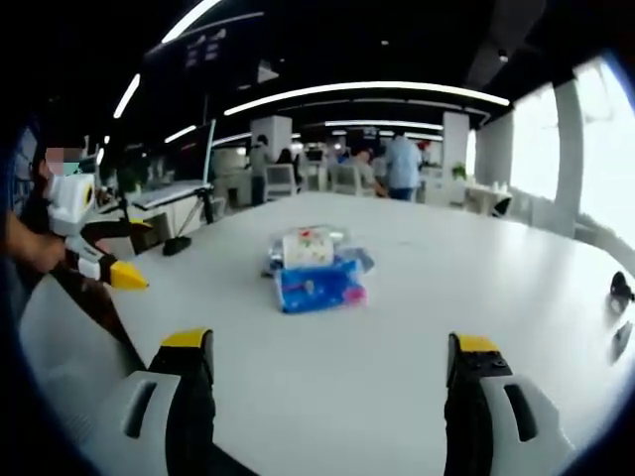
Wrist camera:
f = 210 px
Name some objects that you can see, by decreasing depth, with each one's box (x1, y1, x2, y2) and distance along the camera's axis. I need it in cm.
- computer monitor: [306, 149, 322, 162], 357.2 cm
- green potted plant: [451, 163, 466, 180], 289.9 cm
- white chair: [265, 164, 298, 201], 280.5 cm
- white chair: [331, 165, 375, 196], 247.5 cm
- blue plastic packet: [275, 260, 366, 313], 33.1 cm

